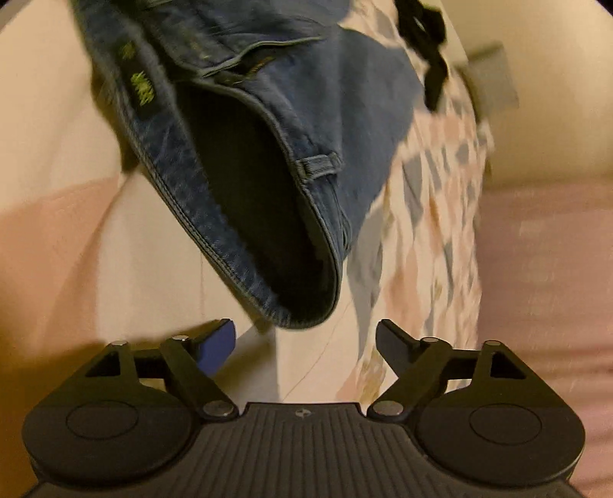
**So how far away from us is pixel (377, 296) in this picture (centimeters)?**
30.4 centimeters

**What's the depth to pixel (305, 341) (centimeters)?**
19.3 centimeters

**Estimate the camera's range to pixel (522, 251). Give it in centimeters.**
152.9 centimeters

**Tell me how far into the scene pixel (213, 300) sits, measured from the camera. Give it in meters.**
0.141 meters

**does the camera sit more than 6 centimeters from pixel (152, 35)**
yes

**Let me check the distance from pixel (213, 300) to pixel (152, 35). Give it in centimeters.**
14.1 centimeters

